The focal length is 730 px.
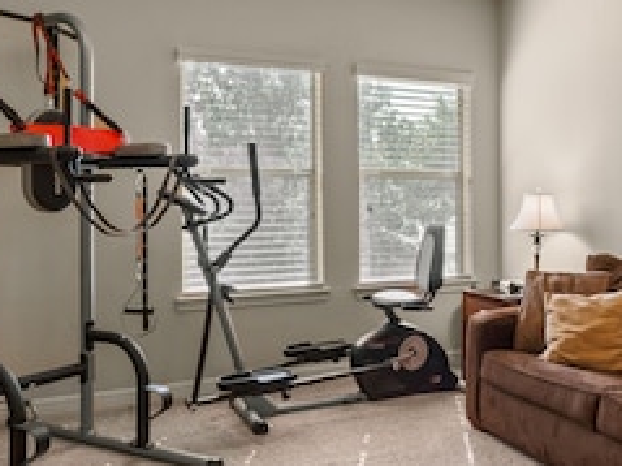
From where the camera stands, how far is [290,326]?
4.94 m

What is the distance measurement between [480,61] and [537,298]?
2.42 metres

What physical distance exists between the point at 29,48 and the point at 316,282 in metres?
2.22

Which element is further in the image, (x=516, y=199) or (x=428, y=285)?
(x=516, y=199)

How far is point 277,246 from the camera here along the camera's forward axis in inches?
194

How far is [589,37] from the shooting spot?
4439 mm

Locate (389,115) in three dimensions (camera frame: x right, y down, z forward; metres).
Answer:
(0.59, -0.85, 5.17)

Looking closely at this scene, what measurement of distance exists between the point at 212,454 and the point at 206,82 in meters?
2.29

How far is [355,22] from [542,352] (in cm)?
269

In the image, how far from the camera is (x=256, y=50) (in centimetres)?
478

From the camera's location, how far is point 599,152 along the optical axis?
439cm

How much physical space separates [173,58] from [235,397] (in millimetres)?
2089

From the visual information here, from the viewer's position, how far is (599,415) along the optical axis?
2744 mm

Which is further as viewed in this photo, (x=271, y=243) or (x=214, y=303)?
(x=271, y=243)

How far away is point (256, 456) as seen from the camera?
352 cm

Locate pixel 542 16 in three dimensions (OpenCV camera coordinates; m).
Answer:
(1.65, -1.53, 4.89)

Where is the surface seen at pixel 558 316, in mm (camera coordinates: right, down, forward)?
(1190, 394, 3353)

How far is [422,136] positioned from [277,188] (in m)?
1.18

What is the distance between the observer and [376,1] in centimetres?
507

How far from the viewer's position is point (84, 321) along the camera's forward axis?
3616 mm
